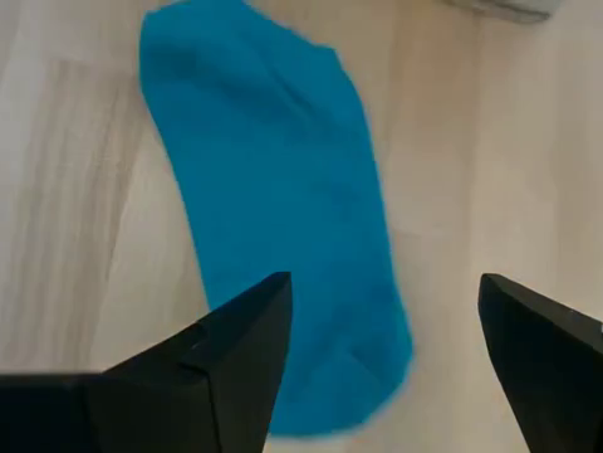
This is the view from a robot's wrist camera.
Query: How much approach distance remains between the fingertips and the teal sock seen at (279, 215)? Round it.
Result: Approximately 6 centimetres
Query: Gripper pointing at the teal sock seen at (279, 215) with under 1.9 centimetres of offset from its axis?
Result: No
